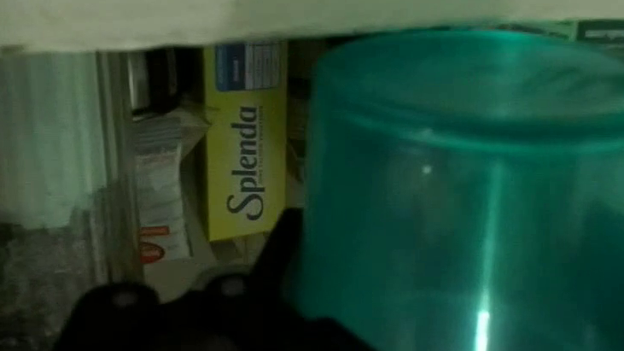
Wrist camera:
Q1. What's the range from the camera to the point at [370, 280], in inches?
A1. 4.9 inches

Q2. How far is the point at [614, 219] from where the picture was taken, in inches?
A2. 4.5 inches

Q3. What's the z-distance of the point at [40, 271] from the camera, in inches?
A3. 8.1 inches

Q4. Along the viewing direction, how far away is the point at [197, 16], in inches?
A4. 4.2 inches

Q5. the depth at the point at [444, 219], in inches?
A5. 4.5 inches

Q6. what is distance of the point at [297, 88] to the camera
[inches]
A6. 14.3 inches

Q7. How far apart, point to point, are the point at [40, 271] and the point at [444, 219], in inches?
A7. 5.8 inches

